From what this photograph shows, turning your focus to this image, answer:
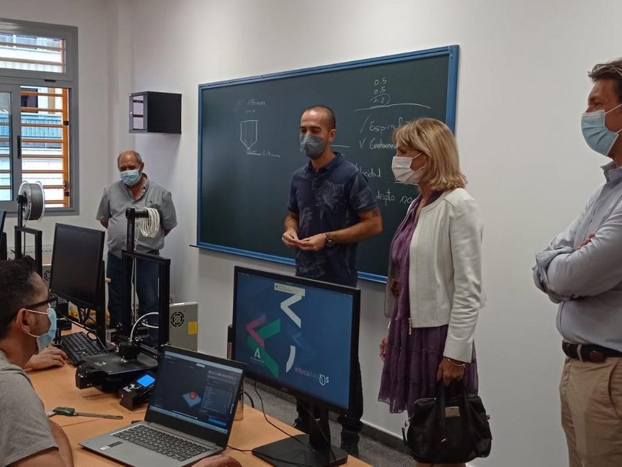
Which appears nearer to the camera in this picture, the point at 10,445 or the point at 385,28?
the point at 10,445

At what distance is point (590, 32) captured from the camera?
266 cm

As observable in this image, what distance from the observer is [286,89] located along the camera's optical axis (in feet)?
13.5

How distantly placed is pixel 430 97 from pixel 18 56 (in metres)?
4.16

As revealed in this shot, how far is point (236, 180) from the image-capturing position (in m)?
4.59

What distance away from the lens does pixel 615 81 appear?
6.08 feet

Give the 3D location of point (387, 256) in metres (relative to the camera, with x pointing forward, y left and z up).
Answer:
(3.49, -0.40, -0.12)

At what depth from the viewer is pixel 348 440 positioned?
3.41m

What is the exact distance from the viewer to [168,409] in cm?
186

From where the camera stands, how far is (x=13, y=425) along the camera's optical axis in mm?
1312

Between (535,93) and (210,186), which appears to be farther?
(210,186)

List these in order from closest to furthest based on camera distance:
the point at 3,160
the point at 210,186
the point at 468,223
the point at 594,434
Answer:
the point at 594,434, the point at 468,223, the point at 210,186, the point at 3,160

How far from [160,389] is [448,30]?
2221 millimetres

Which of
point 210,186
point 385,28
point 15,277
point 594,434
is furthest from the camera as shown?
point 210,186

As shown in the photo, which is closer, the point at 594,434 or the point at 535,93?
the point at 594,434

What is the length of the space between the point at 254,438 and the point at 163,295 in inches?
23.6

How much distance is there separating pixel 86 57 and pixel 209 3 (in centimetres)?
174

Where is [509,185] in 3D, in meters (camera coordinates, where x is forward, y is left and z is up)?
(2.99, -0.89, 0.22)

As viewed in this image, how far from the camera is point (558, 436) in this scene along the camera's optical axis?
2.84 m

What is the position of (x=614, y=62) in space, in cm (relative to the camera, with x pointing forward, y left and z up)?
(186, -85, 48)

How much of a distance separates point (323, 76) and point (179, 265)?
2236mm

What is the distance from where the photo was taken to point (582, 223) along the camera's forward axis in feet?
6.54

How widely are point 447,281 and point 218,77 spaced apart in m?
3.02
